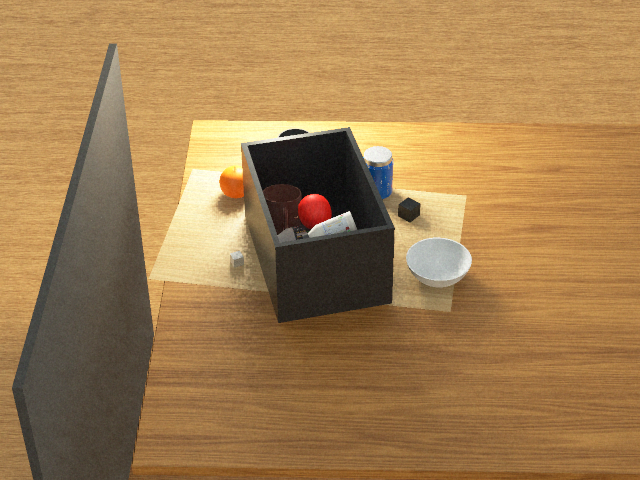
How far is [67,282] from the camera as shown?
280.2 cm

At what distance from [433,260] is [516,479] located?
2.062ft

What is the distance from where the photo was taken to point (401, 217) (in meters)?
3.156

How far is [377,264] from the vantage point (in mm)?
2844

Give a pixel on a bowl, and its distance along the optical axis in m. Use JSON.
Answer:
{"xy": [438, 261], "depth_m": 3.024}

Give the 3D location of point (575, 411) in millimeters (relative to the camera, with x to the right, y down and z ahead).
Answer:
(522, 350, 2680)

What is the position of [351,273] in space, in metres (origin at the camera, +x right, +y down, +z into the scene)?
(0.068, 0.073, 2.842)

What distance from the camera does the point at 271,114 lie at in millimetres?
4903

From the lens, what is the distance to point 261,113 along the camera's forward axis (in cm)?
490.8

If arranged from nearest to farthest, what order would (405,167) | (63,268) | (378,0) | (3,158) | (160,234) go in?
(63,268), (405,167), (160,234), (3,158), (378,0)

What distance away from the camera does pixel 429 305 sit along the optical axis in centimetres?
292.4

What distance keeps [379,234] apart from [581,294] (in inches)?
19.88

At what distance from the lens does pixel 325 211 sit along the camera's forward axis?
9.624 ft

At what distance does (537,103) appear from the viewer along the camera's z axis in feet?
16.210

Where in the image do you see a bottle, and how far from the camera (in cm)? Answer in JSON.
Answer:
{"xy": [333, 226], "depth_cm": 282.8}

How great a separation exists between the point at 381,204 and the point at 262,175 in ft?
1.197

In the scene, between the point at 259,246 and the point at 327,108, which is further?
the point at 327,108

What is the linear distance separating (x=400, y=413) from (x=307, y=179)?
2.278 feet

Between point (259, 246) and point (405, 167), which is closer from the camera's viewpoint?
point (259, 246)
